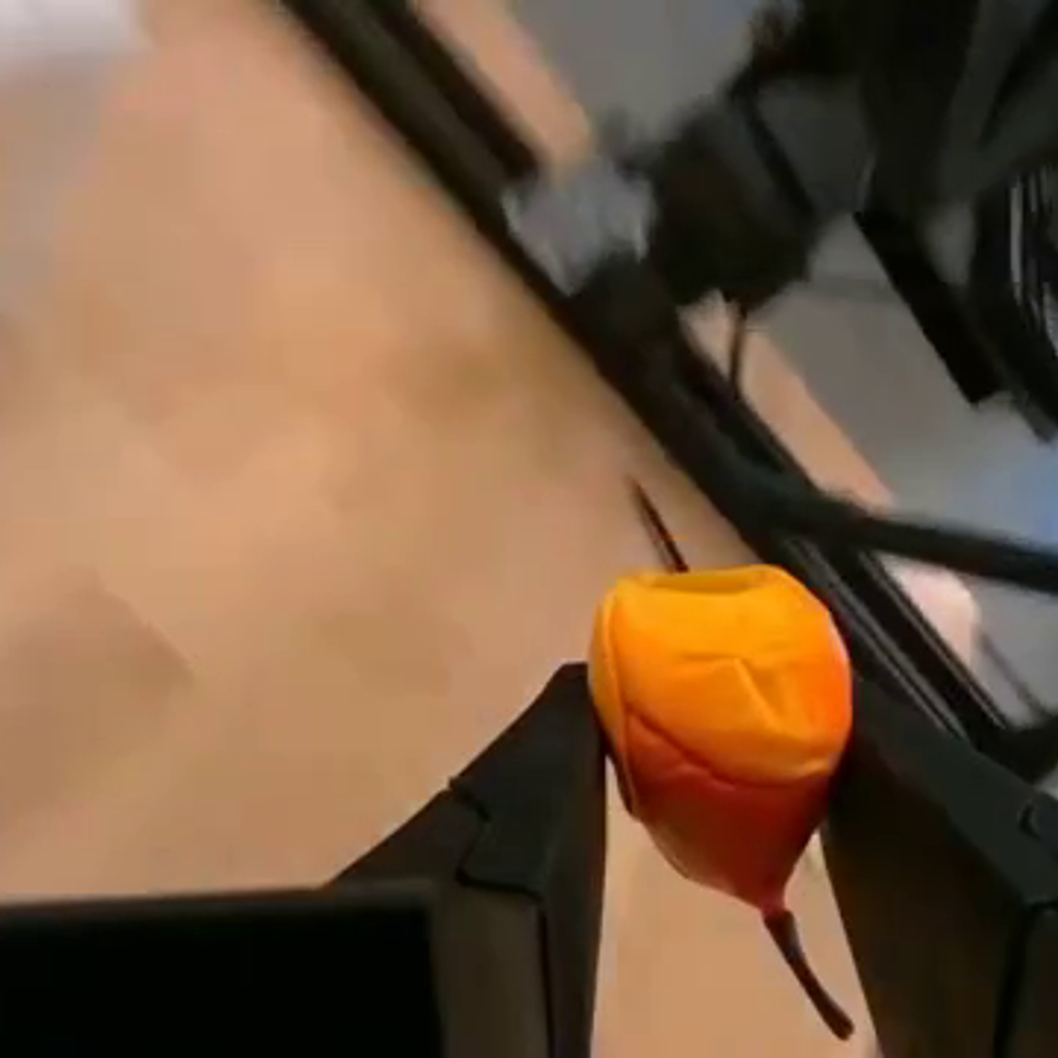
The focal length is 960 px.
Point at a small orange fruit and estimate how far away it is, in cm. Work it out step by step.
Pixel: (721, 706)
Edge pixels: (611, 761), (838, 763)
Size in pixels = sqrt((838 - 611)^2 + (763 - 761)^2) = 227 px
Actual size: about 2.1 cm
Distance from the camera = focal length * actual size / size in pixels = 960 * 2.1 / 227 = 8.9 cm
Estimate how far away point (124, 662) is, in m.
0.30
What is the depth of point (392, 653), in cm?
36.6
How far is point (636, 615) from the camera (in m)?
0.09
